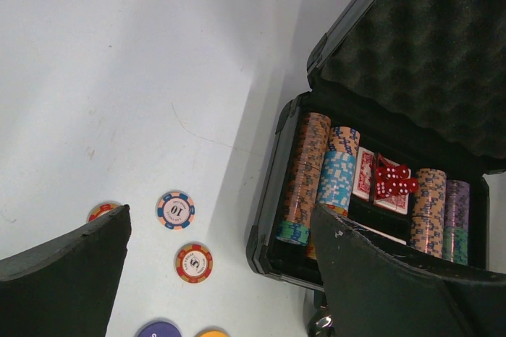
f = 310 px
The approach-axis offset between the TCP and the case located at [417, 71] is 22.6 cm.
The side-to-side move that centers the gripper on the case located at [417, 71] is 21.9 cm to the right.
